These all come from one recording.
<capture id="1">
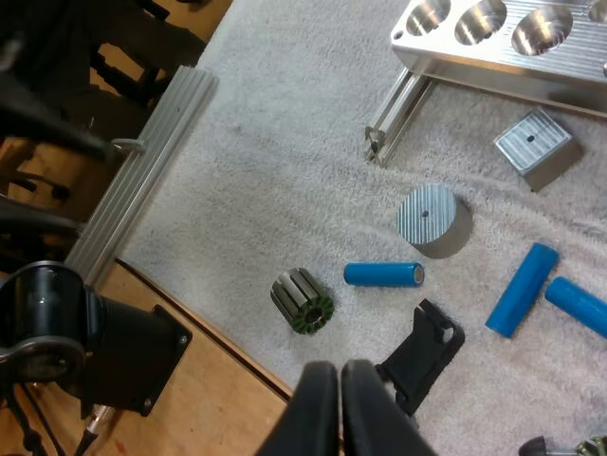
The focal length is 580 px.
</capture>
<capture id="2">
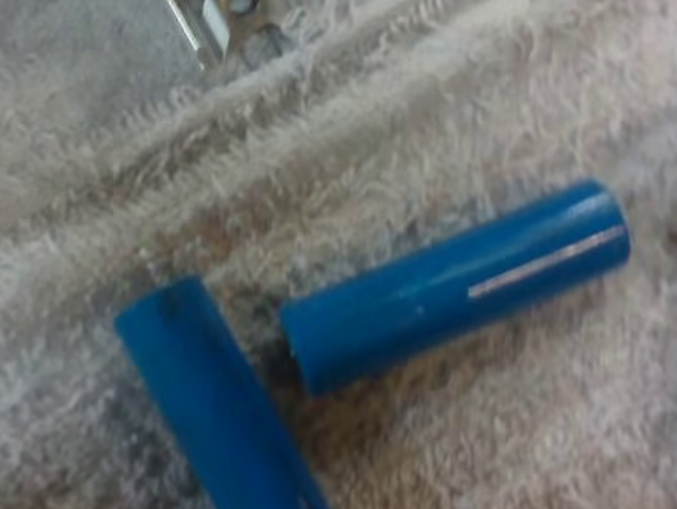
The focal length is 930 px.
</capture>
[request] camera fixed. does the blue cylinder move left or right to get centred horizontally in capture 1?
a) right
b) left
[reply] b
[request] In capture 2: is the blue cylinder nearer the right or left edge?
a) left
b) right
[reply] b
